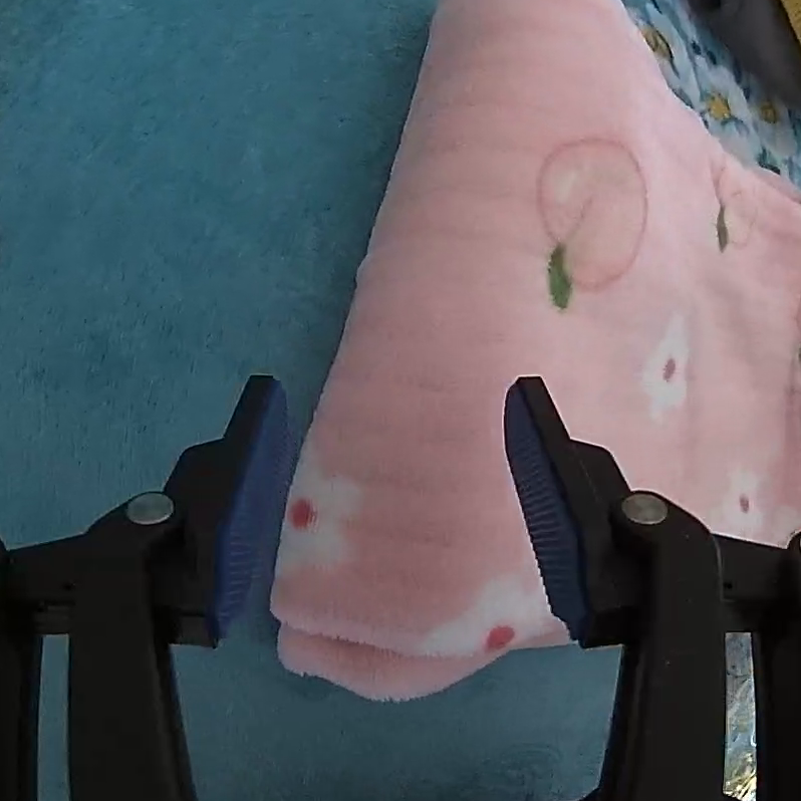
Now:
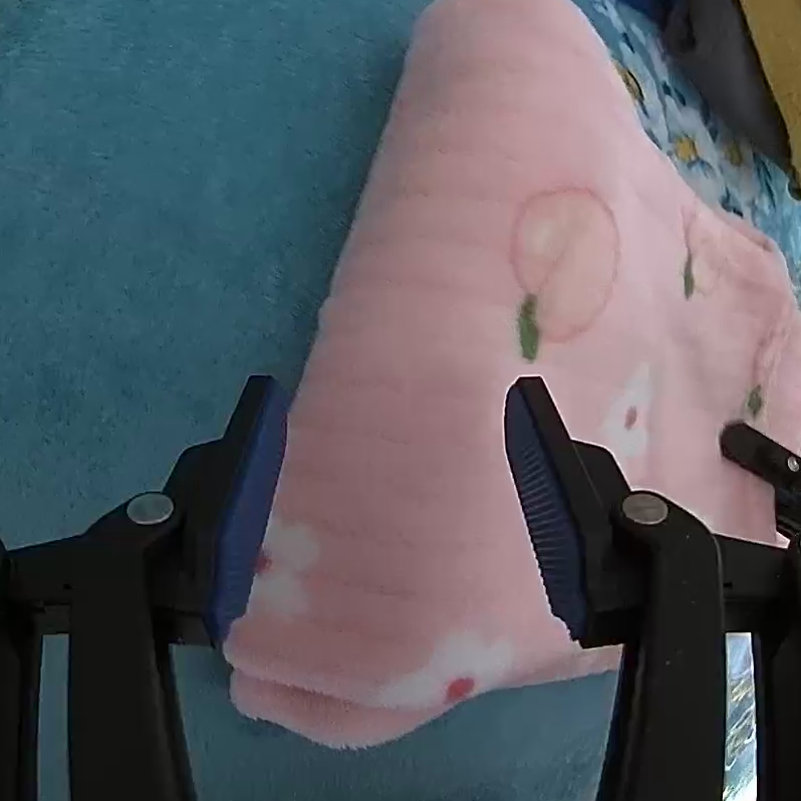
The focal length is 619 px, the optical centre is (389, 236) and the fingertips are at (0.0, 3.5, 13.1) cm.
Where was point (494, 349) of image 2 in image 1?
[526, 297]
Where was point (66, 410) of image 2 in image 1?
[115, 374]
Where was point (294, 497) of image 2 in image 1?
[335, 447]
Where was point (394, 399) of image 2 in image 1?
[430, 348]
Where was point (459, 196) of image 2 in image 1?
[486, 149]
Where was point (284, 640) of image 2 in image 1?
[328, 592]
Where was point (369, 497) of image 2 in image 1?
[409, 440]
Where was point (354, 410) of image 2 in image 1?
[392, 360]
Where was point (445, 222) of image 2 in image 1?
[473, 174]
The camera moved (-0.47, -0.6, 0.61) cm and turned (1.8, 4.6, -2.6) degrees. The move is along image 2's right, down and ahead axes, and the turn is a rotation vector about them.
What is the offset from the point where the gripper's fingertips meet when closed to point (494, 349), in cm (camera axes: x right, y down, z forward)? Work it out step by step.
Match in image 1: (526, 297)
Lens distortion: small
With the camera's turn undone = (526, 297) rotated by (-1.8, -4.6, 2.6) degrees = (472, 321)
Shift in y = 321 - 349 = -28 px
Pixels from centre = 321 - 236 = 85 px
Depth = (focal length * move down - pixels from centre * move ahead) / shift = (619 * (-0.6) - 85 * 0.61) / (-28) = (-371.4 - 51.85) / (-28) = -423.25 / (-28) = 15.1 cm
Right of the camera = (x - centre x) * depth / focal length = (494 - 389) * 15.1 / 619 = 2.6 cm
Down from the camera = (y - centre y) * depth / focal length = (349 - 236) * 15.1 / 619 = 2.8 cm
Offset = (right, down, depth) - fingertips = (2.6, 2.8, 15.1) - (0.0, 3.5, 13.1) = (2.6, -0.7, 2.0) cm
Would closing now pinch that exact spot? no
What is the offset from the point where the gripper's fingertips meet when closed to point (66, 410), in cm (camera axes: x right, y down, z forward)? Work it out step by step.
Match in image 1: (115, 374)
Lens distortion: too large to triangulate
Depth ~ 13.6 cm
Right of the camera ~ -8.1 cm
Down from the camera ~ 4.4 cm
Offset = (right, down, depth) - fingertips = (-8.1, 4.4, 13.6) - (0.0, 3.5, 13.1) = (-8.1, 0.9, 0.5) cm
Would closing now pinch that exact spot? no
